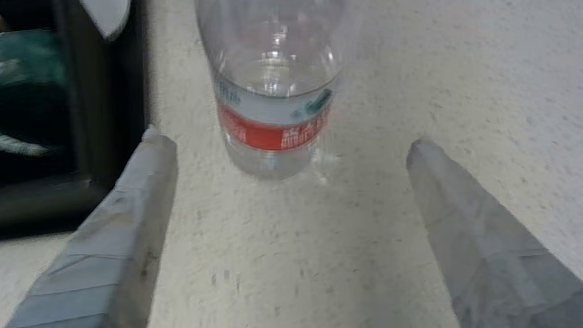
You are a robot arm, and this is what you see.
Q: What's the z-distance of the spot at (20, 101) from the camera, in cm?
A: 20 cm
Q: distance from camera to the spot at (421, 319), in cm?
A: 21 cm
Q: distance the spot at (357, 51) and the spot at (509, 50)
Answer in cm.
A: 11 cm
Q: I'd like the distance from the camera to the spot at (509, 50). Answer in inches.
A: 11 in
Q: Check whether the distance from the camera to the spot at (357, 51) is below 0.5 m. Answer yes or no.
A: yes
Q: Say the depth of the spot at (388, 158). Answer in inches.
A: 10 in
